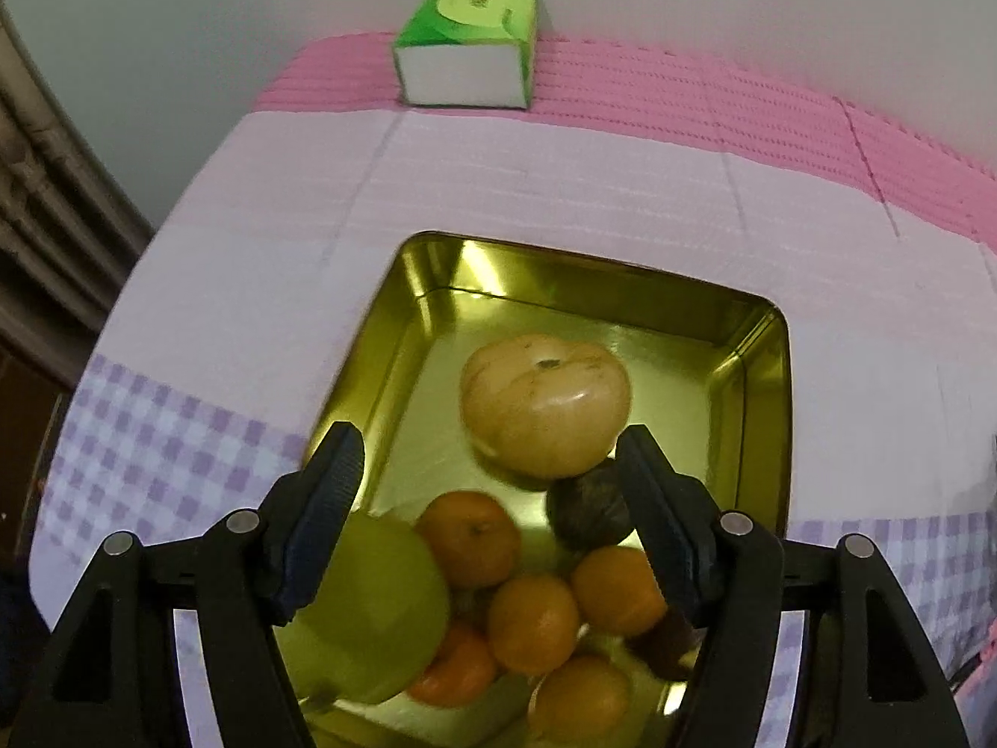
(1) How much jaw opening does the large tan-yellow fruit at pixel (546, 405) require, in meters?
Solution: It measures about 0.061 meters.
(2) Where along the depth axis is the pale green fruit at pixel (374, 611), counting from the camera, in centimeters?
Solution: It's about 10.4 centimeters away.
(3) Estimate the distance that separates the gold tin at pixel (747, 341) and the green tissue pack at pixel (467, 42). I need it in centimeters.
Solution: Close to 25.6 centimeters.
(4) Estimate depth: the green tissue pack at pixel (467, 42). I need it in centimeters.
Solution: 27.7 centimeters, roughly.
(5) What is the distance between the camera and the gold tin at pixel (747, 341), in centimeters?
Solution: Maybe 19.7 centimeters.
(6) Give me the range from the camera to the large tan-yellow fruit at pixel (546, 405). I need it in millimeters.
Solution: Maybe 150 millimeters.
